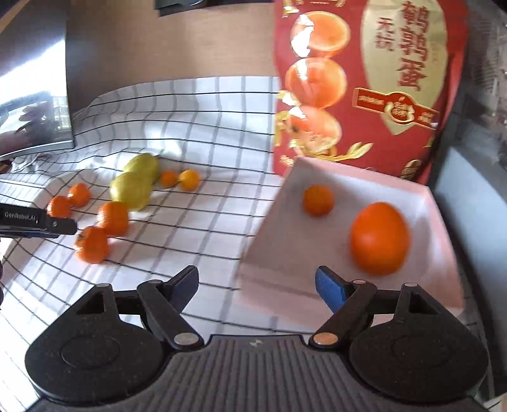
Input: i need the depth for the small mandarin
No need to be exact. Answer in a sentence.
Output: It's about 30 cm away.
Input: The tall red snack bag or the white box, which one's closer? Tell me briefly.
Output: Going with the tall red snack bag.
Input: Tell me the width of the small mandarin in the real world. No need to be exact. Tell me briefly.
Output: Approximately 4 cm.
